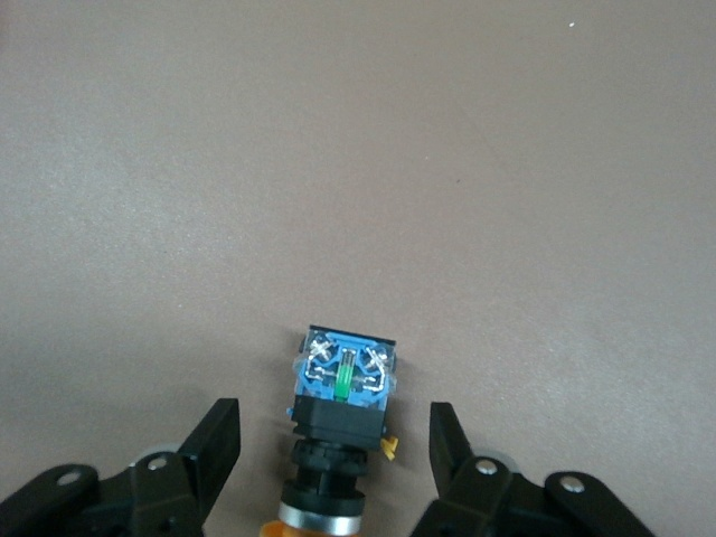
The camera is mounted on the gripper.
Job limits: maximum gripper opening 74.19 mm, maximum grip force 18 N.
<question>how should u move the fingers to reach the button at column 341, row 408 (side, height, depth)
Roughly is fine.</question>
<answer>Right by 0.00 metres / up by 0.02 metres / back by 0.02 metres.</answer>
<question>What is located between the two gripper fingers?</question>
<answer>An electrical switch-like part with a blue and clear block on a black body is between them.</answer>
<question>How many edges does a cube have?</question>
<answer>A cube has 12 edges.</answer>
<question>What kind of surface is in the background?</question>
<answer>It is a plain, smooth greyish-brown surface with a slight sheen.</answer>
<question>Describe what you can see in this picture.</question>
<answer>Two black gripper fingers with metal screws reach in from the bottom corners over a plain, greyish-brown surface. Between them lies a push-button or switch-like part with a blue and clear contact block, a black body, a silver ring and an orange end that is cut off by the bottom edge. The rest of the surface is mostly empty apart from a few tiny specks.</answer>
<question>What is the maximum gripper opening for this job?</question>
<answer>The maximum gripper opening is 74.19 mm.</answer>
